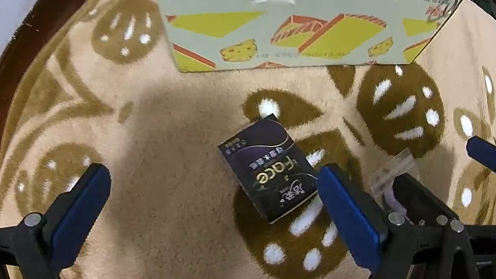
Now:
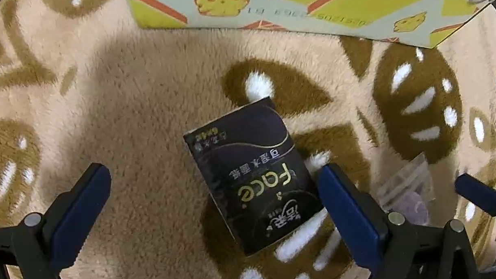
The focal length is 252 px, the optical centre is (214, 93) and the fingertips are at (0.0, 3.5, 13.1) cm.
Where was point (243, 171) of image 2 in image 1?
[259, 163]
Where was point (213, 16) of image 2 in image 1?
[233, 61]
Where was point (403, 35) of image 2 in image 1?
[379, 58]
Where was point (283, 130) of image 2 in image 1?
[285, 134]
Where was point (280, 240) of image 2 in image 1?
[292, 212]
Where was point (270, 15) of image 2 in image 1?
[273, 57]
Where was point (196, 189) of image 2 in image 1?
[228, 181]
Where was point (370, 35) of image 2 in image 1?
[351, 62]
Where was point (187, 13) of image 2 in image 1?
[215, 60]
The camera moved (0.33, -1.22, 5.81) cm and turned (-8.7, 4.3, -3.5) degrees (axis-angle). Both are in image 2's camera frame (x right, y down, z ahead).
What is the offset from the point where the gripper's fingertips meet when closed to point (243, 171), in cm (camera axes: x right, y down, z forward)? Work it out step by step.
In image 1: (259, 163)
Lens distortion: small
With the camera's turn undone = (259, 163) rotated by (8.7, -4.3, 3.5) degrees = (236, 125)
Disparity in y = 125 - 171 = -46 px
Pixels from centre = 125 - 93 = 32 px
Depth = (focal length * move down - pixels from centre * move ahead) / disparity = (252 * (-1.22) - 32 * 5.81) / (-46) = (-307.44 - 185.92) / (-46) = -493.36 / (-46) = 10.7 cm
Right of the camera = (x - centre x) * depth / focal length = (243 - 214) * 10.7 / 252 = 1.2 cm
Down from the camera = (y - centre y) * depth / focal length = (171 - 93) * 10.7 / 252 = 3.3 cm
From the fingertips = (right, down, depth) - fingertips = (1.2, 3.3, 10.7) - (0.0, 3.5, 13.1) = (1.2, -0.2, -2.4) cm
Between the fingers? yes
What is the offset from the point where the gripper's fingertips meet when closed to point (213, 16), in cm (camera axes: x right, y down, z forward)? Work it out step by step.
In image 1: (233, 61)
Lens distortion: small
With the camera's turn undone = (233, 61) rotated by (8.7, -4.3, 3.5) degrees = (217, 22)
Disparity in y = 22 - 16 = 6 px, too small to triangulate
Depth ~ 13.2 cm
Right of the camera ~ 0.0 cm
Down from the camera ~ -4.2 cm
From the fingertips = (right, down, depth) - fingertips = (0.0, -4.2, 13.2) - (0.0, 3.5, 13.1) = (0.0, -7.7, 0.1) cm
Between the fingers? no
